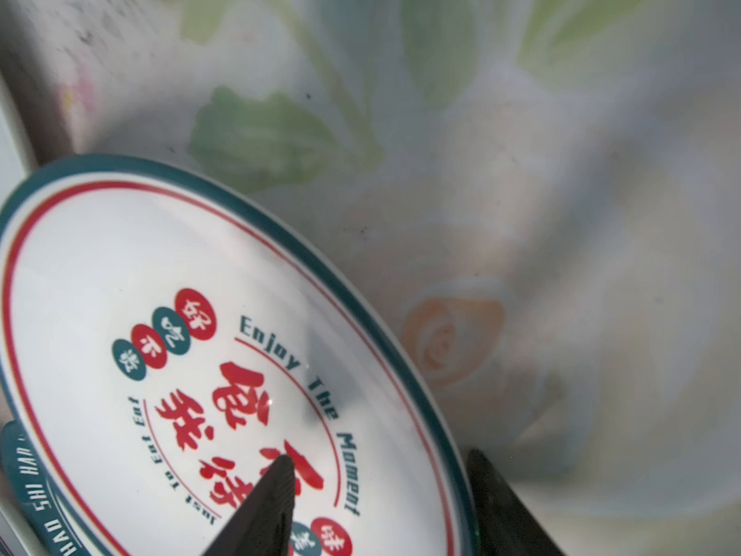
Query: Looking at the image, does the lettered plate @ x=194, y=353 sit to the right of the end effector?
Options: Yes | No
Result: No
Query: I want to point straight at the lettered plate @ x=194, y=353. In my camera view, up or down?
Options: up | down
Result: up
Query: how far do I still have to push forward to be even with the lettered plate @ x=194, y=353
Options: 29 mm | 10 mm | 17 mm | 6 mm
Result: 29 mm
